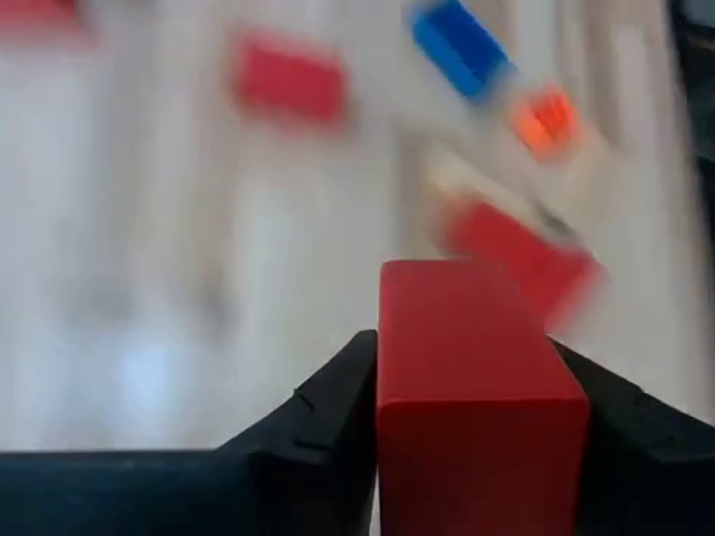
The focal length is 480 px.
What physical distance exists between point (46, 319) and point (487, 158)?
0.261m

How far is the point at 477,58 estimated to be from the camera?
29.9cm

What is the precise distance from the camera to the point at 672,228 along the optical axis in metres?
0.325

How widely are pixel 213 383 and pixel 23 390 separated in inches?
3.27

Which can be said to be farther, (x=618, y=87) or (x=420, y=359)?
(x=618, y=87)

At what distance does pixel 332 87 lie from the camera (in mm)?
267

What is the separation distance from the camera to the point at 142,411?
24.3cm

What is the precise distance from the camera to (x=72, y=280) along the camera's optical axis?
251mm

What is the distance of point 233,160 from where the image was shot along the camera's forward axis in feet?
0.915

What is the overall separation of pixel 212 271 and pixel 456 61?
19.7 cm

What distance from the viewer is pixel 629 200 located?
0.324 metres

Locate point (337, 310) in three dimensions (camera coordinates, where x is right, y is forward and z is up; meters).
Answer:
(-0.010, 0.270, -0.024)

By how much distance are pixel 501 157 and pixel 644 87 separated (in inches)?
5.76

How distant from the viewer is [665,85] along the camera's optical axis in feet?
1.161

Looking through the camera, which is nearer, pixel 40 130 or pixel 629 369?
pixel 40 130

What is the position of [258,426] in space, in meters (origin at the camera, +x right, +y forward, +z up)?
(-0.013, 0.066, -0.021)

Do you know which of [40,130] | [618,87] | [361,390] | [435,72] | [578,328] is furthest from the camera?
[618,87]
